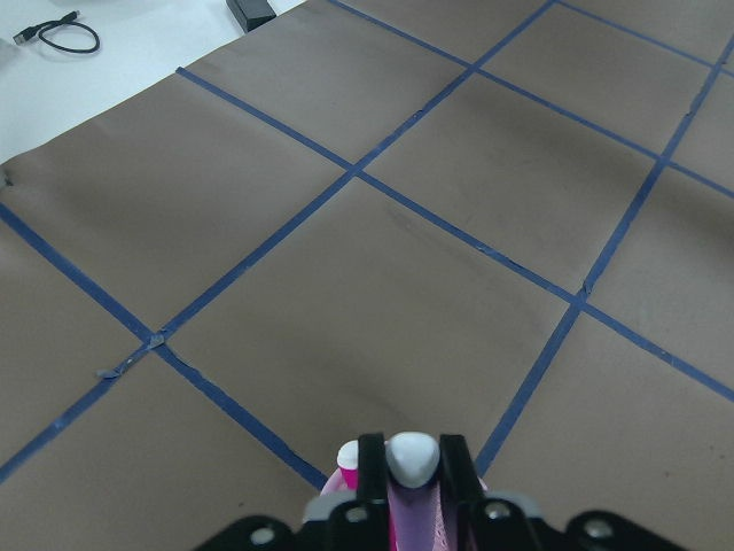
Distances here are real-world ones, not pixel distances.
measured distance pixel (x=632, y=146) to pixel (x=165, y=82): 51.1 centimetres.
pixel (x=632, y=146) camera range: 58.5 centimetres.
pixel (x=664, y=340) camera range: 44.0 centimetres.
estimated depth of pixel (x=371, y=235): 47.3 centimetres.
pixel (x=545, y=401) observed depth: 39.7 centimetres.
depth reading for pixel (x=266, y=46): 62.3 centimetres.
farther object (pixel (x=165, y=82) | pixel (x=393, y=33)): Pixel (x=393, y=33).
